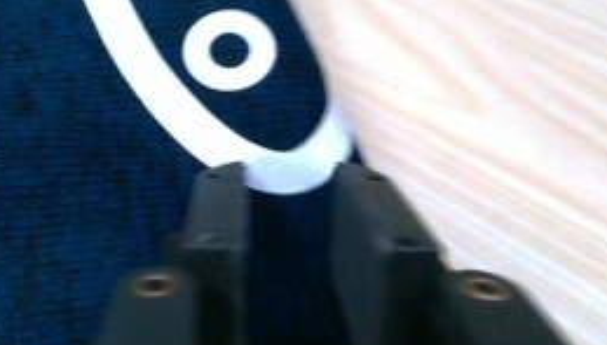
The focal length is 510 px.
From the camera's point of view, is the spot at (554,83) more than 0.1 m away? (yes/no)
Yes.
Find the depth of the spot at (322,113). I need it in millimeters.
It's about 139 mm away.
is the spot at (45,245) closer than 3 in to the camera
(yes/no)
No.
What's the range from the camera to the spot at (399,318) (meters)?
Roughly 0.075 m.
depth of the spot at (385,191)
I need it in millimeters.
Around 91 mm.
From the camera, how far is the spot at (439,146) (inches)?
Estimated at 6.3 in.
